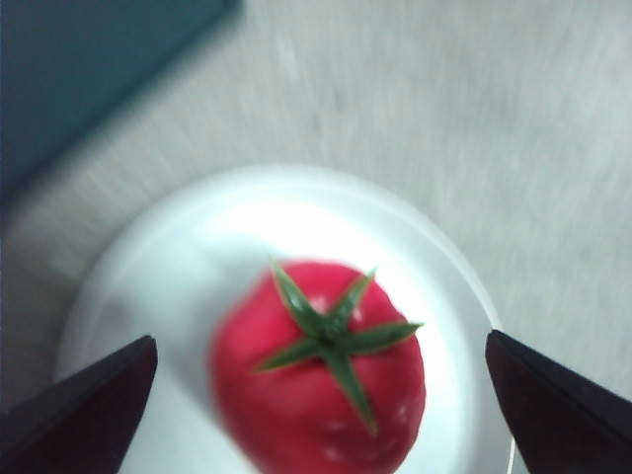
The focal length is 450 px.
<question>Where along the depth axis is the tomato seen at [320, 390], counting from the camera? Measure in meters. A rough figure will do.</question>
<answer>0.15</answer>
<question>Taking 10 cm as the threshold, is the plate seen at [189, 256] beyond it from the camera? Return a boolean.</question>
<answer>True</answer>
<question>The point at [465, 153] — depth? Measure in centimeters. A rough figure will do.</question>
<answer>28</answer>
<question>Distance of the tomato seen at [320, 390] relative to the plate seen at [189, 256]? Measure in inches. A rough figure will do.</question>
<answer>4</answer>
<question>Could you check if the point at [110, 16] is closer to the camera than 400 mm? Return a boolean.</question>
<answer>True</answer>
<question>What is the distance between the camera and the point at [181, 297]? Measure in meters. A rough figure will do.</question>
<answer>0.20</answer>
